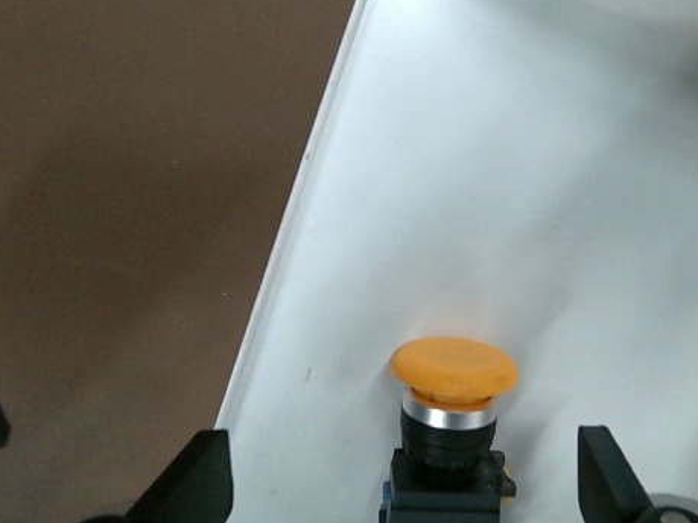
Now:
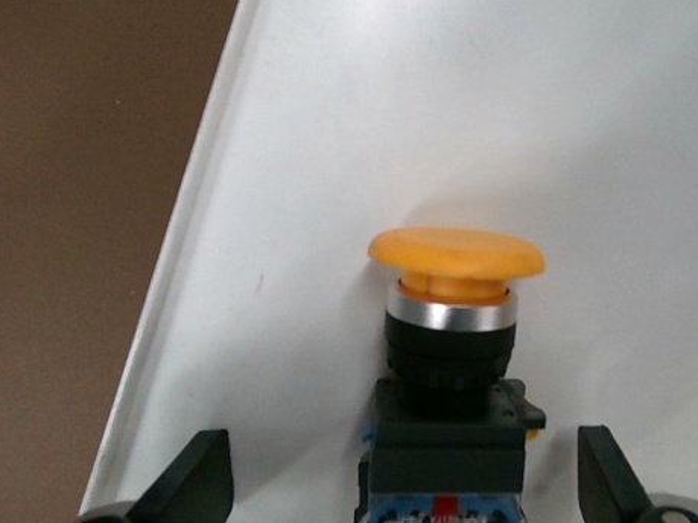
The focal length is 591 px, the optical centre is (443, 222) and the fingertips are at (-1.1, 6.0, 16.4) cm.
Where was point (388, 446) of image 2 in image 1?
[400, 509]
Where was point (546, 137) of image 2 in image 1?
[524, 267]
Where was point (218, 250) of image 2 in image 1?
[277, 350]
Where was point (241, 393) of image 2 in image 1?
[291, 455]
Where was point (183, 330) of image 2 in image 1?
[251, 408]
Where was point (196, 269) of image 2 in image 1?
[261, 364]
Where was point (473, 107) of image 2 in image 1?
[468, 246]
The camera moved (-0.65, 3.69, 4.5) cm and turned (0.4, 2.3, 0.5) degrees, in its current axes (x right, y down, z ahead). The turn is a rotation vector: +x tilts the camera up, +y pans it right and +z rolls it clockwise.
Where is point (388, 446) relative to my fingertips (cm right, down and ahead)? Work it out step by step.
Match in image 1: (400, 509)
Lens distortion: small
Without the rotation = (400, 509) rotated by (-0.4, -2.3, -0.5) degrees = (378, 516)
Parallax in y = 516 − 446 = 70 px
Pixels from centre = 516 − 222 = 294 px
Depth = (focal length × move down − pixels from centre × move ahead) ÷ parallax = (591 × 3.69 − 294 × 4.5) ÷ 70 = (2180.79 − 1323) ÷ 70 = 857.79 ÷ 70 = 12.3 cm
Right of the camera = (x − centre x) × depth ÷ focal length = (388 − 443) × 12.3 ÷ 591 = -1.1 cm
Down from the camera = (y − centre y) × depth ÷ focal length = (446 − 222) × 12.3 ÷ 591 = 4.7 cm
From the fingertips = (right, down, depth) − fingertips = (-1.1, 4.7, 12.3) − (-1.1, 6.0, 16.4) = (0.0, -1.3, -4.1) cm
Between the fingers? maybe
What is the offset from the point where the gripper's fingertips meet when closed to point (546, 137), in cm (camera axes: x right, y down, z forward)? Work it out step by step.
Match in image 1: (524, 267)
Lens distortion: small
Without the rotation = (524, 267) rotated by (-0.4, -2.3, -0.5) degrees = (500, 270)
Parallax in y = 270 − 137 = 133 px
Pixels from centre = 270 − 222 = 48 px
Depth = (focal length × move down − pixels from centre × move ahead) ÷ parallax = (591 × 3.69 − 48 × 4.5) ÷ 133 = (2180.79 − 216) ÷ 133 = 1964.79 ÷ 133 = 14.8 cm
Right of the camera = (x − centre x) × depth ÷ focal length = (546 − 443) × 14.8 ÷ 591 = 2.6 cm
Down from the camera = (y − centre y) × depth ÷ focal length = (137 − 222) × 14.8 ÷ 591 = -2.1 cm
From the fingertips = (right, down, depth) − fingertips = (2.6, -2.1, 14.8) − (-1.1, 6.0, 16.4) = (3.7, -8.1, -1.6) cm
Between the fingers? no
